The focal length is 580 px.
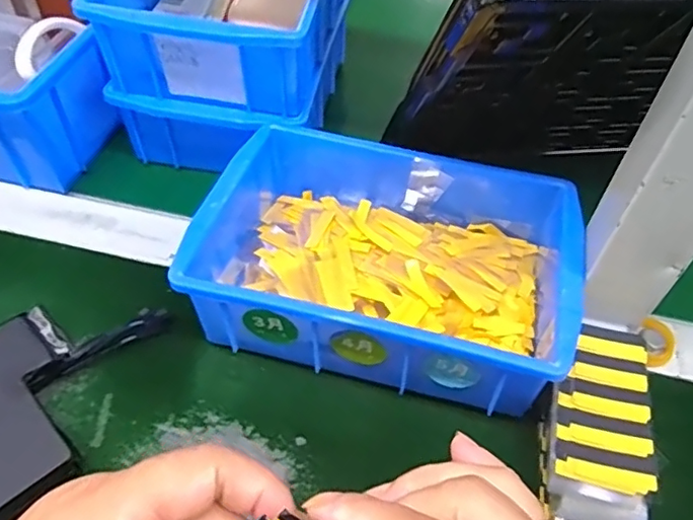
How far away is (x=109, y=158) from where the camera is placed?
0.430 metres

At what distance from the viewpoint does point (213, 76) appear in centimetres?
35.9

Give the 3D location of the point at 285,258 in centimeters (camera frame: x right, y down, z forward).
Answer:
(-3.4, -0.1, 33.8)

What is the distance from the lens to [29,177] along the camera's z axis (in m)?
0.405

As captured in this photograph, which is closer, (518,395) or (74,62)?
(518,395)

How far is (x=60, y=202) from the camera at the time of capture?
400 mm

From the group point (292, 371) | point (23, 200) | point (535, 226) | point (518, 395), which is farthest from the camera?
point (23, 200)

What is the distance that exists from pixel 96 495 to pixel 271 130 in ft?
0.777

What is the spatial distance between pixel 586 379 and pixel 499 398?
44 mm

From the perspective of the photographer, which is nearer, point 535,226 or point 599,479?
point 599,479

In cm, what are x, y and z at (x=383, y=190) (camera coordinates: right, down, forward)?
(2.5, -4.6, 38.0)

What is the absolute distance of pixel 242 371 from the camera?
12.87 inches

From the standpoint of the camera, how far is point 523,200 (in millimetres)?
347

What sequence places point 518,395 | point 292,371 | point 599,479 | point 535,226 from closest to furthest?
point 599,479
point 518,395
point 292,371
point 535,226

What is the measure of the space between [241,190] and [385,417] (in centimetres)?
14.9

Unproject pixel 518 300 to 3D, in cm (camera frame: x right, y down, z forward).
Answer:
(9.9, 2.3, 32.8)

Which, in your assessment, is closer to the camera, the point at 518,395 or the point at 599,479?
the point at 599,479

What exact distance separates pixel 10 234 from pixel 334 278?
0.212m

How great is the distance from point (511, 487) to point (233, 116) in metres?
0.276

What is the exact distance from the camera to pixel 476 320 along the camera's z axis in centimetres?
31.3

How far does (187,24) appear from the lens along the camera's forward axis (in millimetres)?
325

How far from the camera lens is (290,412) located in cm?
31.5

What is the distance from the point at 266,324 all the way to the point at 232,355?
0.137 ft
